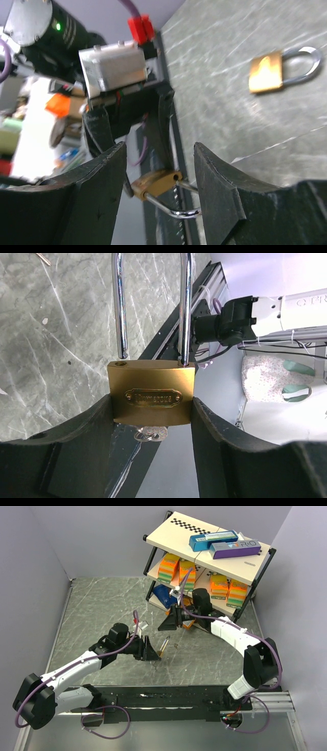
(1) Lateral offset direction of the held padlock at 153,184 relative to the TCP: left or right? Tell me briefly.
Solution: Confirmed: left.
